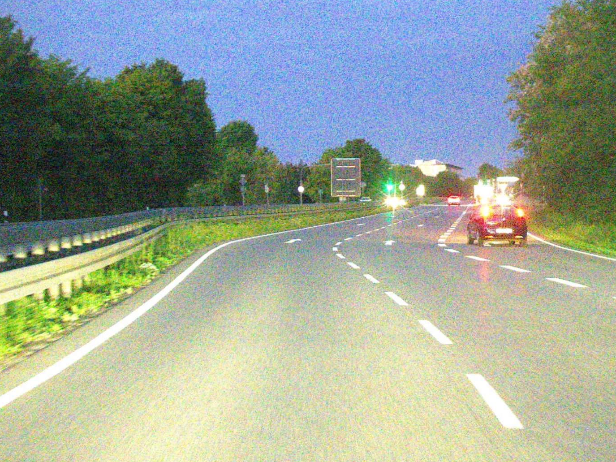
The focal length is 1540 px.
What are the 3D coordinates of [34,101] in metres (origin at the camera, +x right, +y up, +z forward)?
(-13.94, 6.52, 77.99)

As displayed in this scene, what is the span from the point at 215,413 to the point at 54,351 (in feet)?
14.8

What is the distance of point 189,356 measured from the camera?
14.8 meters

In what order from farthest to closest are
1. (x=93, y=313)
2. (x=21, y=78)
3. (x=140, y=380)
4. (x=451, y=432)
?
1. (x=21, y=78)
2. (x=93, y=313)
3. (x=140, y=380)
4. (x=451, y=432)

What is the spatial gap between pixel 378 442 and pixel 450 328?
29.7 feet

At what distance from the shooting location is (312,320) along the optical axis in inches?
776

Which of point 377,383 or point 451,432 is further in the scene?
point 377,383

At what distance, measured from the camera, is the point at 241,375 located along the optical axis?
44.2 ft

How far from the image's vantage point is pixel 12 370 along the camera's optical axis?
44.0 feet

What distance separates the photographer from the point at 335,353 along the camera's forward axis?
15.6 m

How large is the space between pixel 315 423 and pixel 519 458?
1.76 meters

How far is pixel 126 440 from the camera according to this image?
9.89 metres

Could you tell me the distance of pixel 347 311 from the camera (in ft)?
70.9

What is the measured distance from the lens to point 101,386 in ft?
40.7

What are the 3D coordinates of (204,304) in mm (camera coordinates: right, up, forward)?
(-1509, -1053, 22243)

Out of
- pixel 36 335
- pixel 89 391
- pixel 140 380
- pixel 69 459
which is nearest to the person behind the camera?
pixel 69 459

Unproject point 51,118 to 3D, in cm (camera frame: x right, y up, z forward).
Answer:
(-1302, 568, 7764)

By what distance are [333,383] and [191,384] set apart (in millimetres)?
1225

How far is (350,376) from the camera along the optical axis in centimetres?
1348

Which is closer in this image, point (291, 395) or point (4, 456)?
point (4, 456)

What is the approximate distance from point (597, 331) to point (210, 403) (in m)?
8.74

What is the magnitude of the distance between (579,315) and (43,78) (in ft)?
195
